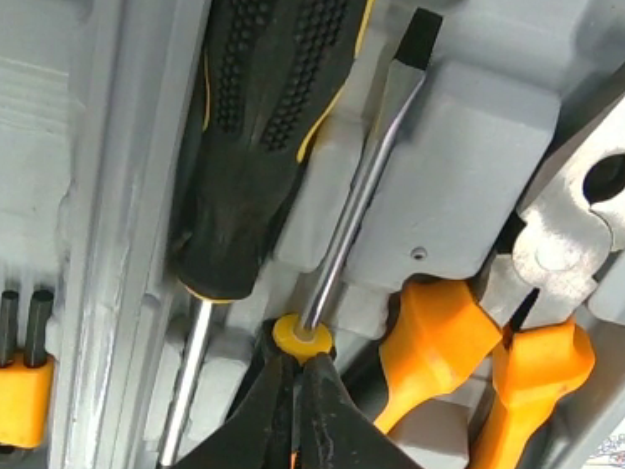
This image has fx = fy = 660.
Report the point-to-point distance between the black-and-yellow screwdriver near (270, 62) and the flat-blade screwdriver near (369, 180). Answer in millimeters. Roughly is fine. Reply in plain English.
They're about 30 mm apart.
Depth-wise, which is further back, point (223, 411) or the black-and-yellow screwdriver near (270, 62)? Reply in plain English.
Point (223, 411) is farther.
Range to the flat-blade screwdriver near (369, 180)? Answer in millimeters. Roughly is fine. Reply in plain English.
125 mm, roughly.
